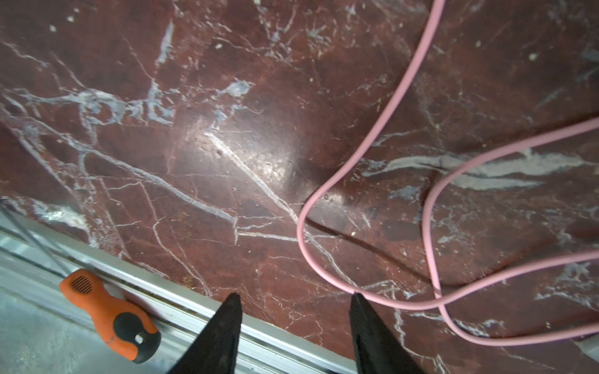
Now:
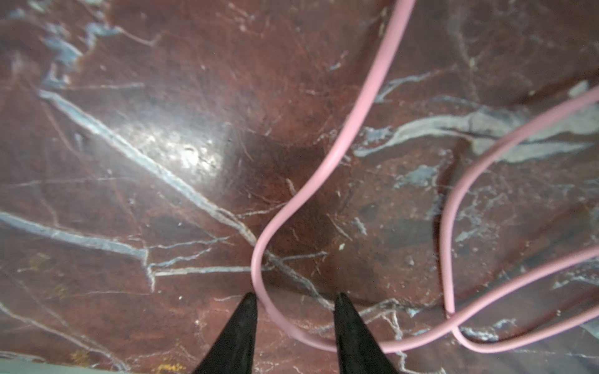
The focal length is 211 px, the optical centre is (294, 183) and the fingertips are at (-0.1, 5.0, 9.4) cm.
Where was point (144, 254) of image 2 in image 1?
[235, 220]
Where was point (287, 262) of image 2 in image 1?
[317, 238]
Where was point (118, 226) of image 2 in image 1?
[225, 202]
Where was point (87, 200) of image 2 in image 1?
[213, 186]
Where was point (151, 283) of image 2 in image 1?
[235, 239]
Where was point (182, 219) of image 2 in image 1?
[258, 202]
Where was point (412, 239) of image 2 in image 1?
[404, 236]
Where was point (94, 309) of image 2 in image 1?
[202, 250]
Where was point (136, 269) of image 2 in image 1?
[229, 229]
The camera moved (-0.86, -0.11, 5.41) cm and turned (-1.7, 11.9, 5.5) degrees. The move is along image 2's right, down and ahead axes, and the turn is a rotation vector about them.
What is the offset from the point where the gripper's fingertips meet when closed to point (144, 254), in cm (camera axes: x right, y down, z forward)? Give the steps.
In image 1: (235, 220)
Lens distortion: small
Without the rotation = (235, 220) rotated by (1.7, -11.9, -5.5) degrees = (189, 224)
Disparity in x = 189 − 144 = 45 px
Pixels from centre = 189 − 294 = -105 px
Depth = (focal length × move right − pixels from centre × move ahead) ÷ disparity = (211 × (-0.86) − (-105) × 5.41) ÷ 45 = (-181.46 − (-568.05)) ÷ 45 = 386.59 ÷ 45 = 8.6 cm
Right of the camera ≈ -6.1 cm
Down from the camera ≈ 2.7 cm
Offset = (right, down, depth) − fingertips = (-6.1, 2.7, 8.6) − (-0.1, 5.0, 9.4) = (-6.0, -2.3, -0.8) cm
Between the fingers? no
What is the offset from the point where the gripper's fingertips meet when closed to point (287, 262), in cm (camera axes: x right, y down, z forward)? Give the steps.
In image 1: (317, 238)
Lens distortion: small
Without the rotation = (317, 238) rotated by (1.7, -11.9, -5.5) degrees = (278, 231)
Disparity in y = 231 − 262 = -31 px
Pixels from centre = 231 − 183 = 48 px
Depth = (focal length × move down − pixels from centre × move ahead) ÷ disparity = (211 × (-0.11) − 48 × 5.41) ÷ (-31) = (-23.21 − 259.68) ÷ (-31) = -282.89 ÷ (-31) = 9.1 cm
Right of the camera ≈ -0.3 cm
Down from the camera ≈ 3.2 cm
Offset = (right, down, depth) − fingertips = (-0.3, 3.2, 9.1) − (-0.1, 5.0, 9.4) = (-0.2, -1.8, -0.3) cm
Between the fingers? maybe
